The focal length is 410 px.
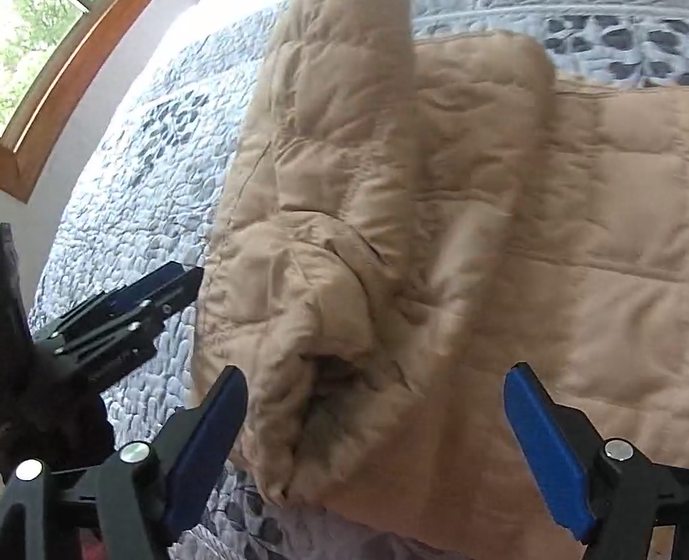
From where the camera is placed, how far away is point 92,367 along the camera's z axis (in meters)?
0.17

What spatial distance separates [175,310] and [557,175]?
22.1 cm

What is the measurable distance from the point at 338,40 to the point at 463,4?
22.3 centimetres

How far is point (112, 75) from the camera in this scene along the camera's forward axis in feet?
4.17

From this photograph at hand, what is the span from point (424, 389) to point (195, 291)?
150 mm

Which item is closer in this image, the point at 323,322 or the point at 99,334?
the point at 323,322

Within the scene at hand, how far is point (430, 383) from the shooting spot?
160mm

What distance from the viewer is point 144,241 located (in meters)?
0.43

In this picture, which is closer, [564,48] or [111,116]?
[564,48]

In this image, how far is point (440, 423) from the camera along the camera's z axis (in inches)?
6.70

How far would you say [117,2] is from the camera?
120.1 centimetres

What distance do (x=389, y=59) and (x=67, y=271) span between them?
63.5cm

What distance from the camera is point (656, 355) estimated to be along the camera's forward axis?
5.39 inches

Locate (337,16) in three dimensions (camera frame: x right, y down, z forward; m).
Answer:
(-0.006, -0.131, 0.174)

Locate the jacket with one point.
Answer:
(507, 241)

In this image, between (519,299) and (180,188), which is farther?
(180,188)

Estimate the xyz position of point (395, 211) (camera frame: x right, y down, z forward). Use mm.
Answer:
(21, -29, 168)

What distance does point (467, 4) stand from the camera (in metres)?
0.30
